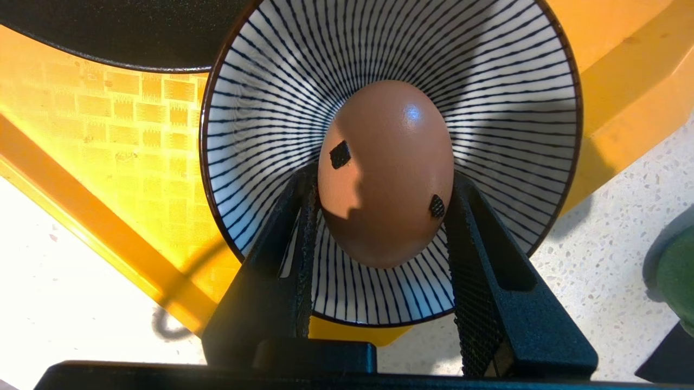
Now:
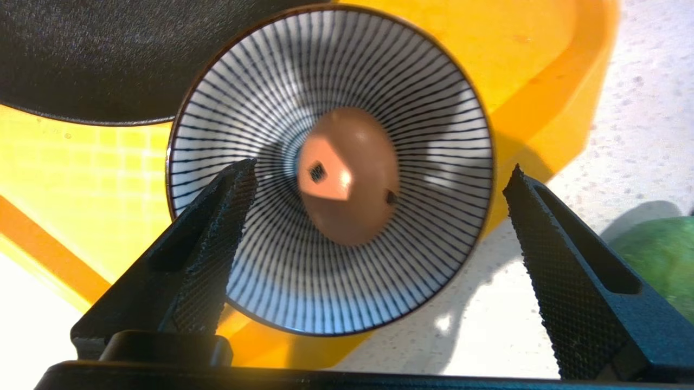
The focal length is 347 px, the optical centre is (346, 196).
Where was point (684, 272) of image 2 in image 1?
out of view
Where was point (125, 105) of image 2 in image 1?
[174, 49]
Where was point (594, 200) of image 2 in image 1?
[674, 181]
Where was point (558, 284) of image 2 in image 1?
on the gripper
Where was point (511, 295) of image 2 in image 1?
[569, 278]
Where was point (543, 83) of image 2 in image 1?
[642, 43]
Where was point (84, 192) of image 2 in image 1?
[125, 147]
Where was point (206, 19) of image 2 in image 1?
out of view
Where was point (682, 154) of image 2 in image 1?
out of view
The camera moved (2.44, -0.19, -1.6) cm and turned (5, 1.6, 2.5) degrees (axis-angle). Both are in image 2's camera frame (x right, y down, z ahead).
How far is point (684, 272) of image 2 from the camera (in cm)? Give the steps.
In image 1: out of view, so can't triangulate
Estimated depth ≈ 17.6 cm
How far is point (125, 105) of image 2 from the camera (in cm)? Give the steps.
In image 1: (174, 49)
Lens distortion: small
Without the rotation = (174, 49) rotated by (-5, -1.6, -2.5) degrees = (162, 89)
Disparity in x = 162 − 125 = 37 px
Pixels from centre = 162 − 346 = -184 px
Depth = (focal length × move right − pixels from centre × move ahead) ÷ disparity = (347 × 2.44 − (-184) × (-1.6)) ÷ 37 = (846.68 − 294.4) ÷ 37 = 552.28 ÷ 37 = 14.9 cm
